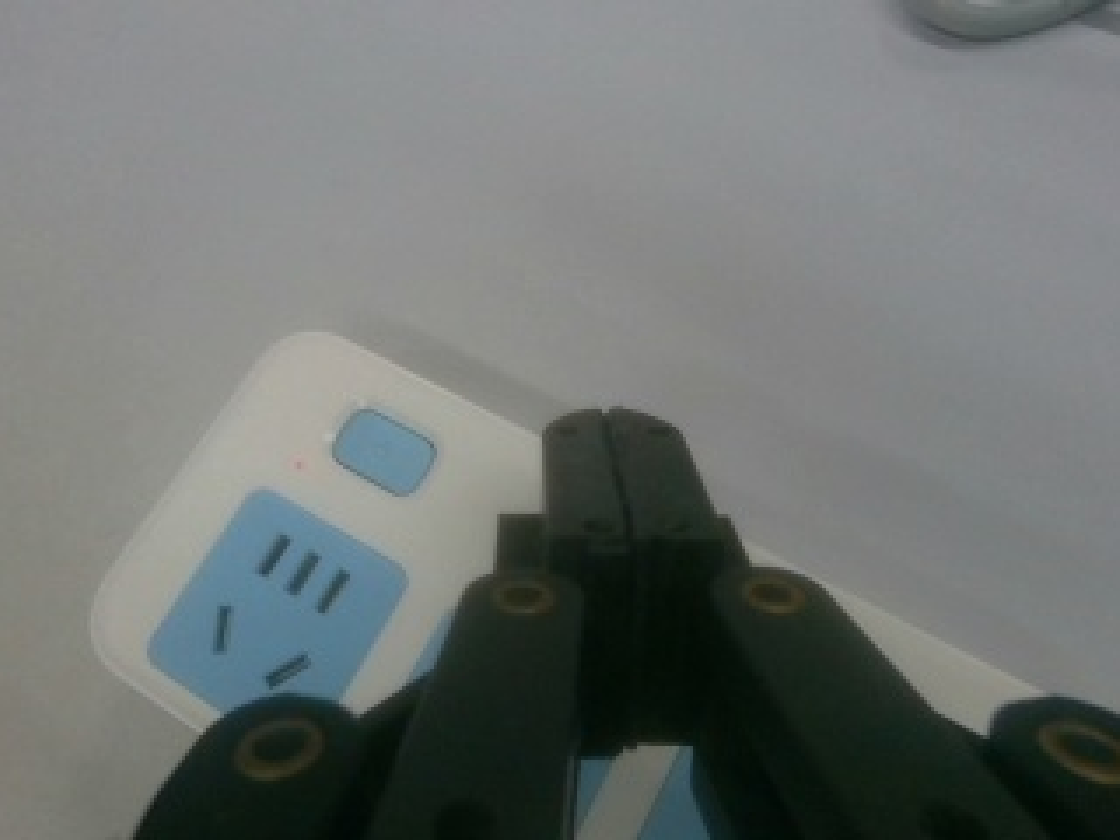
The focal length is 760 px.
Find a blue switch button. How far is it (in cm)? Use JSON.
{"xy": [383, 446], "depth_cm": 13.6}
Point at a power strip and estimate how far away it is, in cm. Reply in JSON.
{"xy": [309, 551], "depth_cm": 13.0}
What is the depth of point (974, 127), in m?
0.185
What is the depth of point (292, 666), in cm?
12.4
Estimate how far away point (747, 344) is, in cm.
17.0
